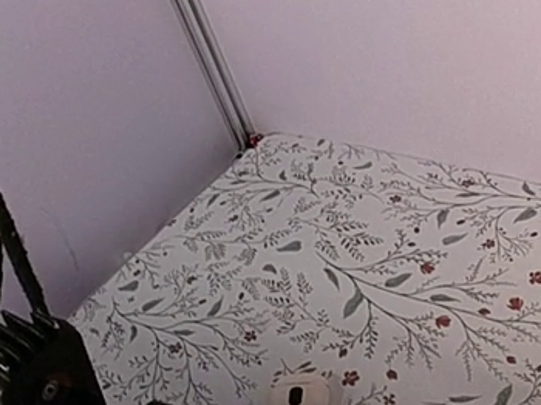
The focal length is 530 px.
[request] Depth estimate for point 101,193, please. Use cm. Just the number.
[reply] 76.1
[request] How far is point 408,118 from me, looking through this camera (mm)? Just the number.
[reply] 666
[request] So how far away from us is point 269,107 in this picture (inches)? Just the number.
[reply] 33.4
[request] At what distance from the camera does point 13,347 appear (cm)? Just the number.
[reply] 13.8
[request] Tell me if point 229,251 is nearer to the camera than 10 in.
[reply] no
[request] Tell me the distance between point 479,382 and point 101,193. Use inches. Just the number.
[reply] 22.9
